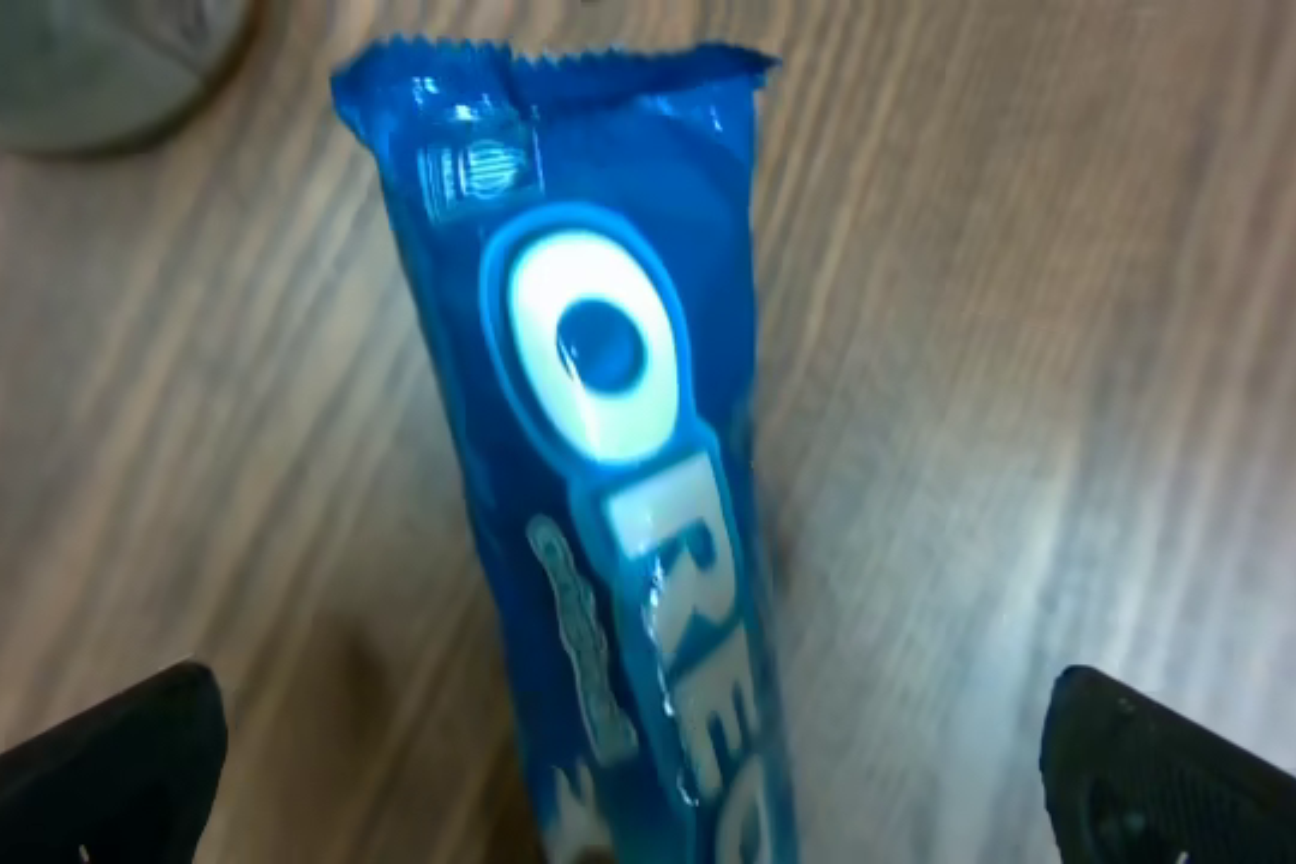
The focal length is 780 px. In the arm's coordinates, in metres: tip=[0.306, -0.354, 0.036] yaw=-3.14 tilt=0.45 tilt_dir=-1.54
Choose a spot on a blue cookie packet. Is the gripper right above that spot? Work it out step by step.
Blue cookie packet: pixel (567, 159)
Spot straight below the gripper: (618, 623)
Gap right in the picture ≈ -0.007 m
Gap up in the picture ≈ 0.068 m
Picture right, in the arm's axes = (cos(yaw), sin(yaw)) = (cos(-3.14), sin(-3.14)) = (-1.000, -0.002)
Picture up, in the arm's axes = (-sin(yaw), cos(yaw)) = (0.002, -1.000)
Move = gap right × picture right + gap up × picture up = -0.007 × (-1.000, -0.002) + 0.068 × (0.002, -1.000) = (0.007, -0.068) m
Goal = tip + move = (0.306, -0.354) + (0.007, -0.068) = (0.313, -0.422) m
Distance to move = √(0.007² + (-0.068)²) = 0.068 m
Lined up (within 0.02 m)? 0.068 ≥ 0.02, so no
